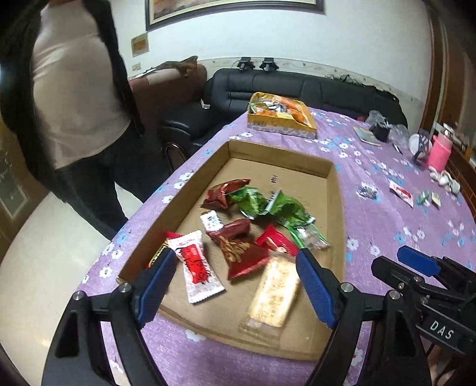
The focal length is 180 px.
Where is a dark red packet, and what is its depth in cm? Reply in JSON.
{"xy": [215, 199], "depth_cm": 23.7}
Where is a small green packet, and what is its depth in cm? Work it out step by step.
Location: (252, 202)
Endpoints: (240, 208), (259, 191)
Size in pixels = sqrt((259 - 240)^2 + (208 - 191)^2) = 25 px
Real size: about 3.2 cm
Depth = focal length * real size / size in pixels = 180 * 3.2 / 25 = 23.0 cm
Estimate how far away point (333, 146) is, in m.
0.390
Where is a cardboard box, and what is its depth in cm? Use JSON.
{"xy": [306, 177], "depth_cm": 30.8}
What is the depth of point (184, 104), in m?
1.364
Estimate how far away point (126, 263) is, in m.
0.154
